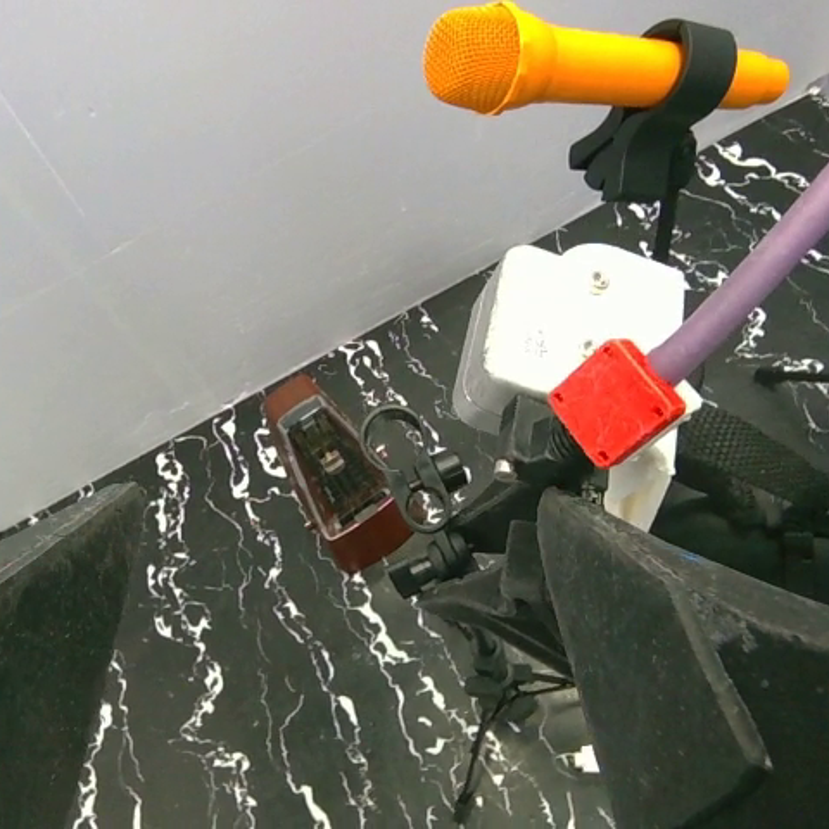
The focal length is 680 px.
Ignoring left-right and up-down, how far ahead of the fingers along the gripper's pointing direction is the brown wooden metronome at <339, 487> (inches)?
Approx. 8.8 inches
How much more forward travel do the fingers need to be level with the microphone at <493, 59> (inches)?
Approx. 9.7 inches
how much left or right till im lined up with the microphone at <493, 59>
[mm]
Right 68 millimeters
